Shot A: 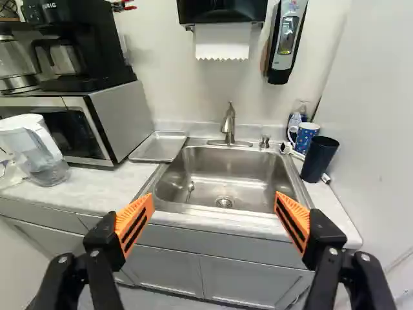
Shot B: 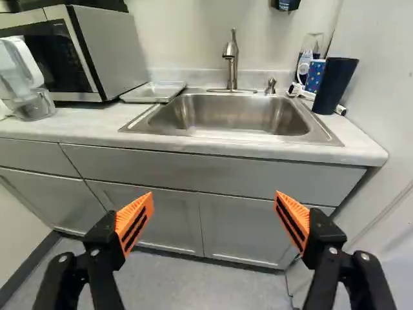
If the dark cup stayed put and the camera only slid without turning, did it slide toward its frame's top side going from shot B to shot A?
Yes
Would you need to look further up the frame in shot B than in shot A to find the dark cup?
Yes
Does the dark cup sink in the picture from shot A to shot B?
No
